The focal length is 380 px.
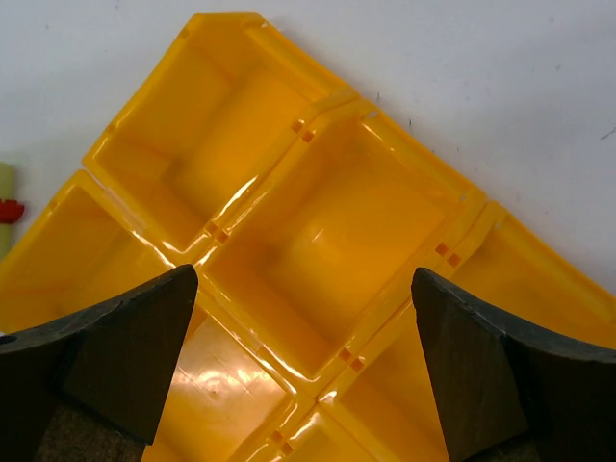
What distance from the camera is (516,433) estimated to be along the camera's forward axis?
0.072 m

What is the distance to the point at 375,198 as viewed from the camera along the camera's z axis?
12.20 inches

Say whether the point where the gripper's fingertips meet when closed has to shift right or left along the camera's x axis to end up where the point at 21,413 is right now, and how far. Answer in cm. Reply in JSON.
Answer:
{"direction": "left", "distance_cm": 4.5}

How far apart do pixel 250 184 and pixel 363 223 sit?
0.342 ft

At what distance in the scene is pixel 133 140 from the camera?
291 mm

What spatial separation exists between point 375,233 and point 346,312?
0.069 metres

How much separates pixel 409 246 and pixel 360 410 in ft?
0.420

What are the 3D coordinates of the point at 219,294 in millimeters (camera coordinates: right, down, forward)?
(-63, 43, 250)

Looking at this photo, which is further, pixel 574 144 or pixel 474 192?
pixel 574 144

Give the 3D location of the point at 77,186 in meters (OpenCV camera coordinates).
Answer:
(-0.174, -0.031, 0.274)

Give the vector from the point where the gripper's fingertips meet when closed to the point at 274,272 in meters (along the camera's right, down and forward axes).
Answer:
(-0.029, 0.019, 0.171)

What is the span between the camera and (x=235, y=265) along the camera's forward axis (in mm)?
285

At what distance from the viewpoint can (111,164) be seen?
11.20 inches

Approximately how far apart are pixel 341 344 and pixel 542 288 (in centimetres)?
14.3

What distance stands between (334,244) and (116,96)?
256mm

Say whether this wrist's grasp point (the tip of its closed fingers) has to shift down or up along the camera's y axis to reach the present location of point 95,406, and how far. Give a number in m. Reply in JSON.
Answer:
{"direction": "down", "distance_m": 0.022}

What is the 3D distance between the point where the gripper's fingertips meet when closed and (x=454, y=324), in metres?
0.064

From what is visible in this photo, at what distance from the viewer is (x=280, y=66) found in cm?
29.9

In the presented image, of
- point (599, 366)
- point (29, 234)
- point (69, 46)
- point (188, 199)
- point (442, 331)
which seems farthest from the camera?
point (69, 46)

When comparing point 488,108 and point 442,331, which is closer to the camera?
point 442,331

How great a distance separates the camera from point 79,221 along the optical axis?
0.985 ft

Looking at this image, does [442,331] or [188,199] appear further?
[188,199]

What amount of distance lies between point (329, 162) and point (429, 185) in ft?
0.259

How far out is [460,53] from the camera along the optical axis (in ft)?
1.007

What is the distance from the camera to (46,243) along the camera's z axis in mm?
291

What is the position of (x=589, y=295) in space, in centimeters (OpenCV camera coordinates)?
(17.8, 4.4, 24.2)

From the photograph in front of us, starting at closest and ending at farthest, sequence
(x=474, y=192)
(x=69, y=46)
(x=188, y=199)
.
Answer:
(x=474, y=192)
(x=188, y=199)
(x=69, y=46)
